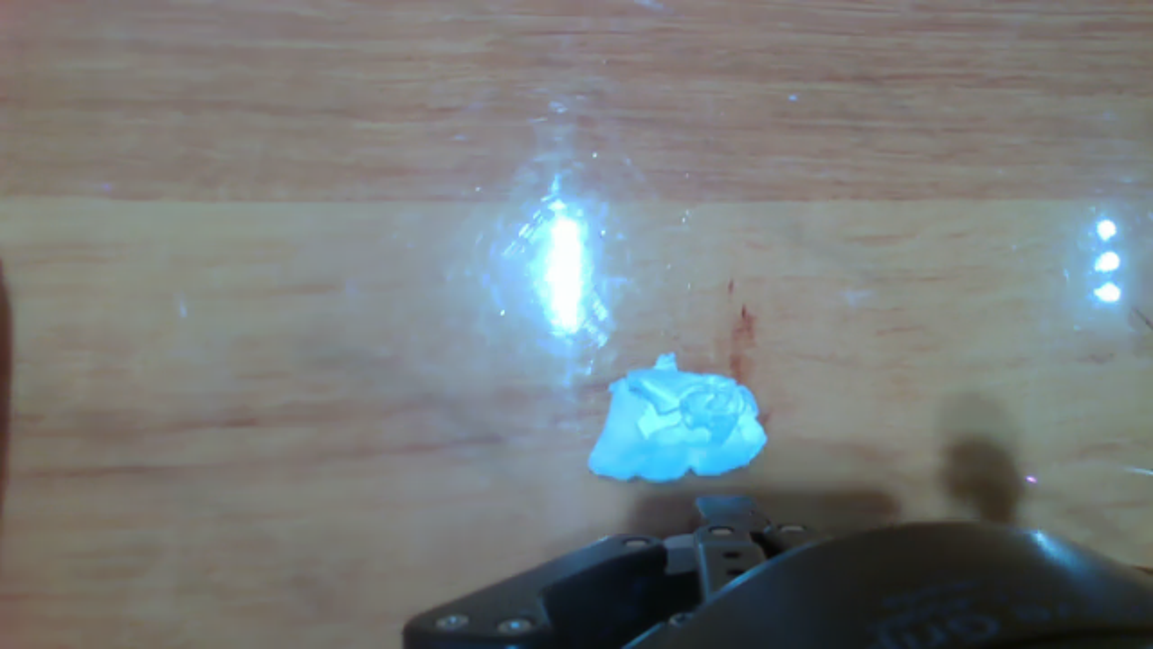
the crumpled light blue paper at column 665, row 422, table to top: 2.0 centimeters.
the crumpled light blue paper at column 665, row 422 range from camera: 29.6 centimeters.
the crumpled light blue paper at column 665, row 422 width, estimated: 5.4 centimeters.
